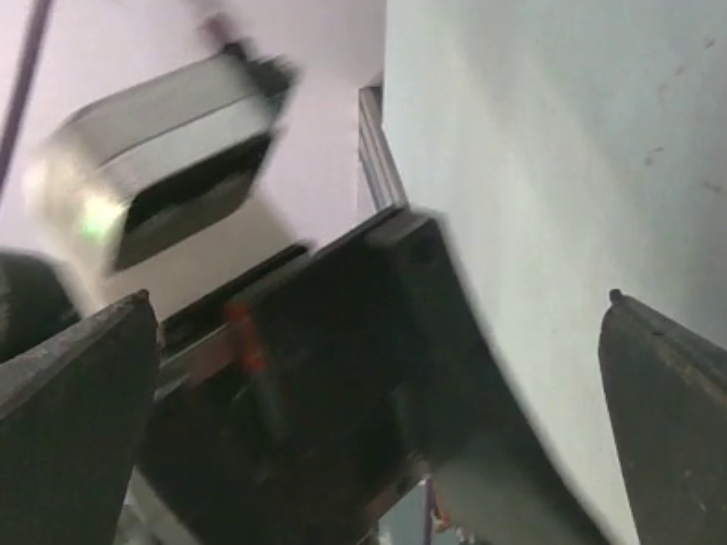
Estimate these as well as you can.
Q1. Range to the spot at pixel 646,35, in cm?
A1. About 22.4 cm from the camera.

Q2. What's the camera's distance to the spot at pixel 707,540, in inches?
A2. The spot at pixel 707,540 sits about 3.9 in away.

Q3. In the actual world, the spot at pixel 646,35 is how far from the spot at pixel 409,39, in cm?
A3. My estimate is 30.0 cm.

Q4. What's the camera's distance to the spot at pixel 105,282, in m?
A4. Approximately 0.190 m.

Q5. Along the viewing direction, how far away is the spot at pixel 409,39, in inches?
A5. Roughly 20.0 in from the viewpoint.

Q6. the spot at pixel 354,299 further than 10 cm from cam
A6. Yes.

